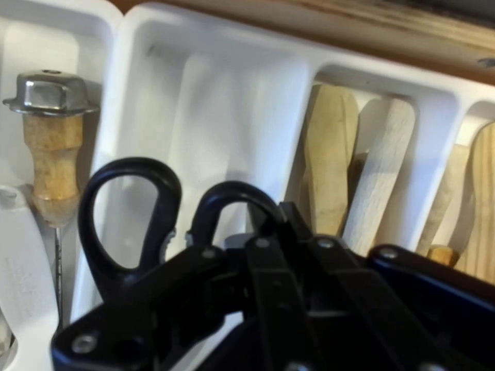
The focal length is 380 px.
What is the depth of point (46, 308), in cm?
22.1
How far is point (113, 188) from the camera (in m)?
0.21
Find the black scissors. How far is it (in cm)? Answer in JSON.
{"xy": [114, 277], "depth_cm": 16.8}
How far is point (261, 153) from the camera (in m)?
0.22
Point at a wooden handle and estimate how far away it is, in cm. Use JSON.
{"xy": [52, 133], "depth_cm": 19.0}
